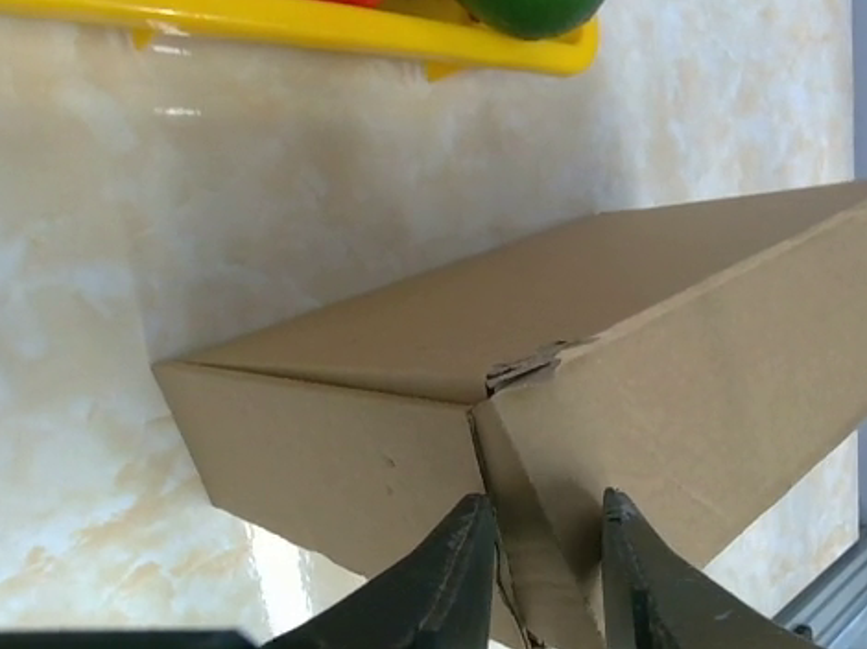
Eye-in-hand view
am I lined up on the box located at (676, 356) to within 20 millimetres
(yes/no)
No.
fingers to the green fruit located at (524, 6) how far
~202 millimetres.
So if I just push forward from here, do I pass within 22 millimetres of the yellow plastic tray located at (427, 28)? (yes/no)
No.
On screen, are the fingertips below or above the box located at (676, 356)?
Below.
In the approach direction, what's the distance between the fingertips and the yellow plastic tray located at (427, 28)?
~196 millimetres.
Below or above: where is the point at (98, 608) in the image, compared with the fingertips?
Below.
